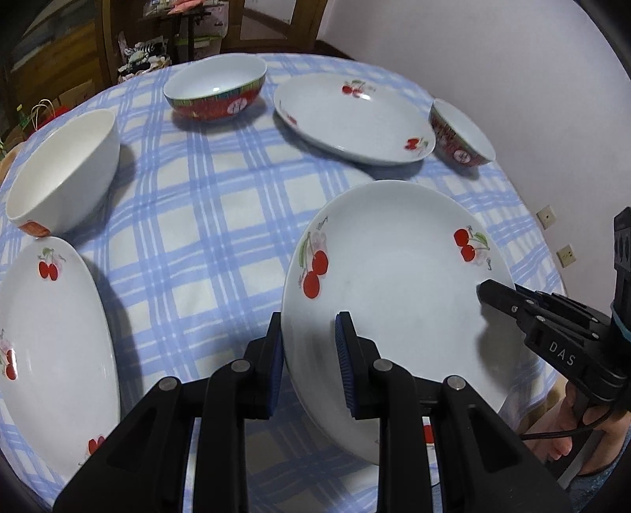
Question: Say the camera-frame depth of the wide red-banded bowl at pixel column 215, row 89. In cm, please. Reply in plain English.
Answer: 21.7 centimetres from the camera.

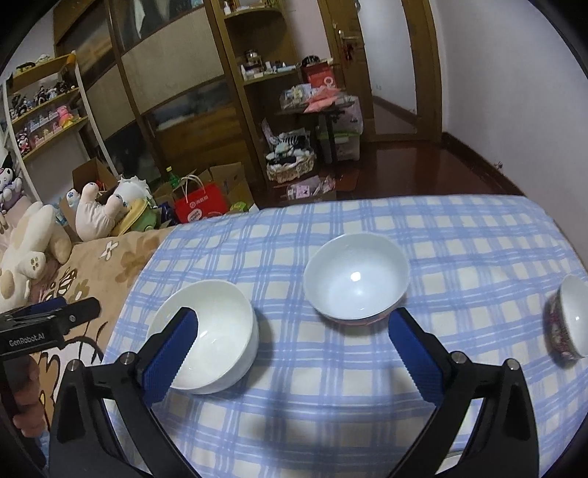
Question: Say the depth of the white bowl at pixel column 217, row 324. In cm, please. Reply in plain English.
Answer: 25.6 centimetres from the camera.

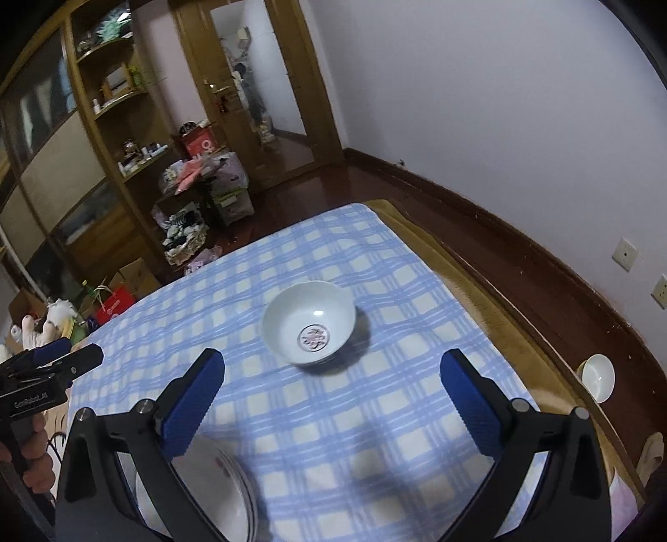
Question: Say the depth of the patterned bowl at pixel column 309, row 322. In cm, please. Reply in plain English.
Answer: 34.0 centimetres from the camera.

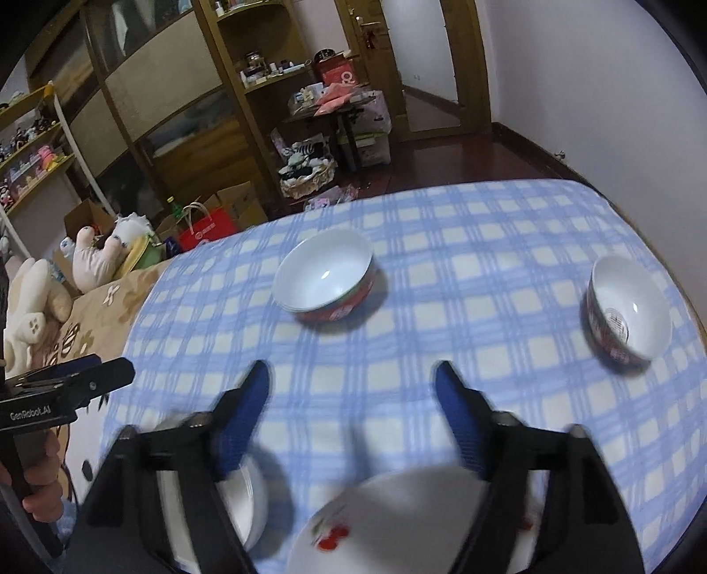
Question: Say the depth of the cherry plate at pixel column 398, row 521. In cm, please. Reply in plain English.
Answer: 13.8 centimetres from the camera.

